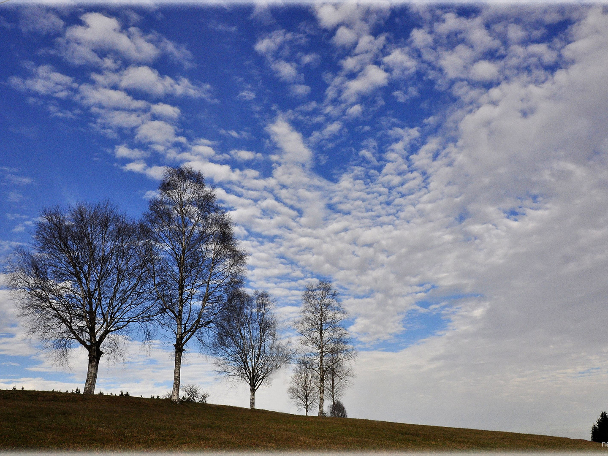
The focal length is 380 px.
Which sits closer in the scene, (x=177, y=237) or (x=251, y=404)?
(x=177, y=237)

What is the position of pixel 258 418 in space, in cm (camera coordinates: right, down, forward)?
(-278, 1176, 2350)

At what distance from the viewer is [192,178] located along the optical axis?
2850cm

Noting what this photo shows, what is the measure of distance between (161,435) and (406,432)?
14634 mm

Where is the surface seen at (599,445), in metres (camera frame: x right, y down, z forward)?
(19.77, 14.56, 24.75)

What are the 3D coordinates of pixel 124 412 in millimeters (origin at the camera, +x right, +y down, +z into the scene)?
(-8692, 8942, 18687)

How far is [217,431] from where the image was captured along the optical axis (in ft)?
54.9

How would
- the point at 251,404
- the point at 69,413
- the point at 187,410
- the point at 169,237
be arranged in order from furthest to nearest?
1. the point at 251,404
2. the point at 169,237
3. the point at 187,410
4. the point at 69,413

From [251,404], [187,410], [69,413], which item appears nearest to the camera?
[69,413]

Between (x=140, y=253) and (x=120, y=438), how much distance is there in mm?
14181

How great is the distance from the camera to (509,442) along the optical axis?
21904 mm

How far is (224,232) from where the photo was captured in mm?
27742

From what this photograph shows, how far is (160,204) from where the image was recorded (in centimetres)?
2734

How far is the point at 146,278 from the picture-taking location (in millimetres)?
25704

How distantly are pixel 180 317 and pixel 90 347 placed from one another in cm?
541

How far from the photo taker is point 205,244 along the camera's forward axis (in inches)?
1067

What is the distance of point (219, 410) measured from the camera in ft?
81.4

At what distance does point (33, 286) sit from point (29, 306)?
1.20 m

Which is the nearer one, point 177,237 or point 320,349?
point 177,237

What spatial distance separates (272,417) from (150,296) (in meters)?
11.4

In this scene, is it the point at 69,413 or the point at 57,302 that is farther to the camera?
the point at 57,302

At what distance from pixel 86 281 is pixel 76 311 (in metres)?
2.01

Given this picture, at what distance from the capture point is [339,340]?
37.8 m
